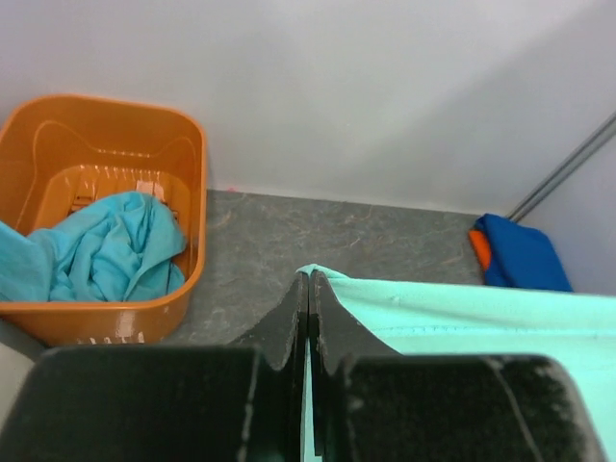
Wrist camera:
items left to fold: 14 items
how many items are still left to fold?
14 items
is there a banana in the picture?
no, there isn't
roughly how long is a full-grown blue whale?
a full-grown blue whale is usually around 25 metres long.
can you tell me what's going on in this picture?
a black gripper is over a pale mint cloth on a dark grey surface, with an orange basket holding teal fabric on the left and folded blue and orange cloth on the right.
How far are pixel (575, 170) and the turquoise t-shirt at pixel (107, 245) from each other, in inches? Leave out the unit.
40.2
